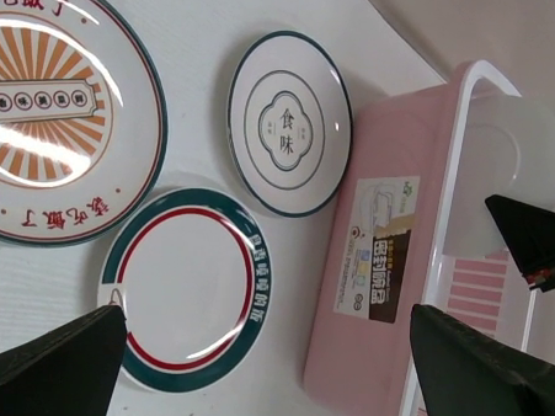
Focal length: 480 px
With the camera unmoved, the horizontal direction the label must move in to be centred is left.
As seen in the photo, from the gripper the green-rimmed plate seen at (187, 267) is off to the left.
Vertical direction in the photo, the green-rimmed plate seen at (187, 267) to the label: up.
